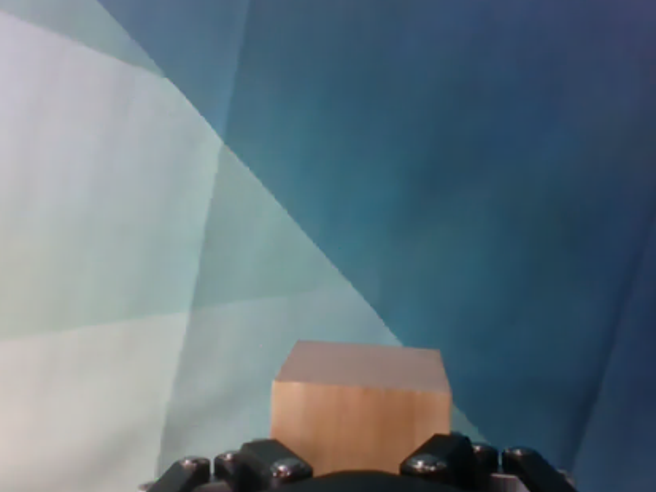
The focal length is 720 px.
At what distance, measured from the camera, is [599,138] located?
1.081ft

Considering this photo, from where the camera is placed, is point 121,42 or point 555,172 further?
point 121,42

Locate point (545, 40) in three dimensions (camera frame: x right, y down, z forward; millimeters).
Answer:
(101, -95, 328)

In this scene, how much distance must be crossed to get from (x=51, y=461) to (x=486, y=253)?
268mm

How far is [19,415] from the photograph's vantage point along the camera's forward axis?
41.3 cm

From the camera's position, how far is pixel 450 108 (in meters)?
0.342

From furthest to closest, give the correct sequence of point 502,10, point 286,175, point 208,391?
point 208,391 → point 286,175 → point 502,10

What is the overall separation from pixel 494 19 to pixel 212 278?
190 millimetres

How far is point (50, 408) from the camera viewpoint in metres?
0.408

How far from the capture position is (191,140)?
37.0cm

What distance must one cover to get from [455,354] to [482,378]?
0.018 meters

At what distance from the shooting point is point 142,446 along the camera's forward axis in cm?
40.1

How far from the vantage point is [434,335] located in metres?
0.359

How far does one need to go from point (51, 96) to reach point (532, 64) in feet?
0.797

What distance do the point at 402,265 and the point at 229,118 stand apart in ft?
0.375

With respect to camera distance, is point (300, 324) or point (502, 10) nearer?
point (502, 10)

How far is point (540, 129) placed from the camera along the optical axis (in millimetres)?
334

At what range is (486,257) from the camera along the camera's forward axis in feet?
1.143

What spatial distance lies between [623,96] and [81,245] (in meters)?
0.283

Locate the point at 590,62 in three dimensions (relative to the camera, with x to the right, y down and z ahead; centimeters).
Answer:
(12.1, -8.5, 32.6)

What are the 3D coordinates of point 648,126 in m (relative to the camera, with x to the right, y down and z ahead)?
(0.148, -0.055, 0.325)

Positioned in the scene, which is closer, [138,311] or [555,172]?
[555,172]

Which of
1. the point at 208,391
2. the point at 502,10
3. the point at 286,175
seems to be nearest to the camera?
the point at 502,10
